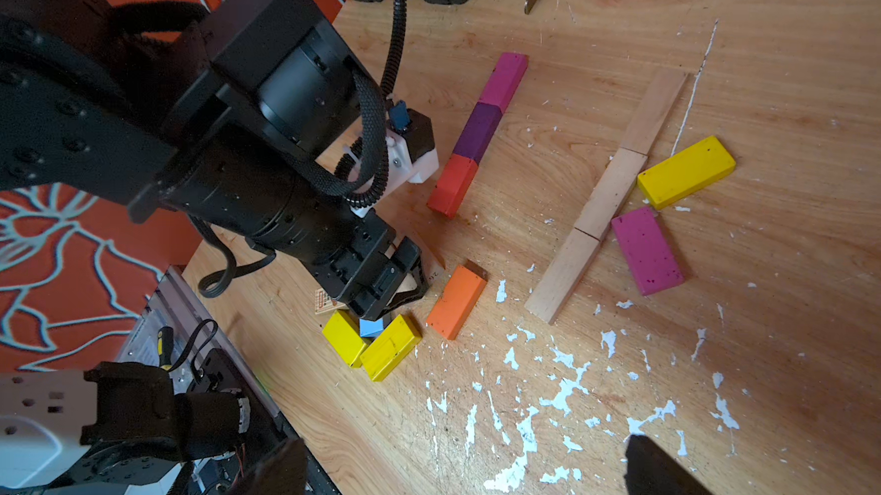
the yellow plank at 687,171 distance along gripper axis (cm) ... 20.3
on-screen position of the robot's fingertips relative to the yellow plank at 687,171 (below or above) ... below
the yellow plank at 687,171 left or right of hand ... right
